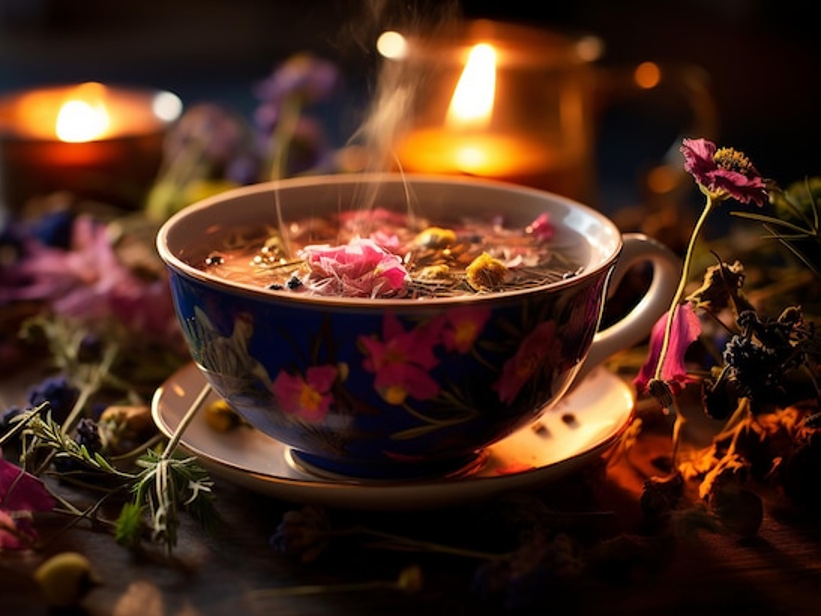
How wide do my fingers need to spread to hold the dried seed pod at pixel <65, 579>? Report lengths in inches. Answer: About 0.5 inches
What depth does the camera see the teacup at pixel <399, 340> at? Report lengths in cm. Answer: About 37.4 centimeters
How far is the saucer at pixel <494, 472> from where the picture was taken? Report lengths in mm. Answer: About 413 millimeters
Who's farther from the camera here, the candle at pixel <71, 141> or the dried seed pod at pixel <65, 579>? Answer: The candle
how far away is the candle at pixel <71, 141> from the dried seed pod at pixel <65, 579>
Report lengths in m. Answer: About 0.266 meters
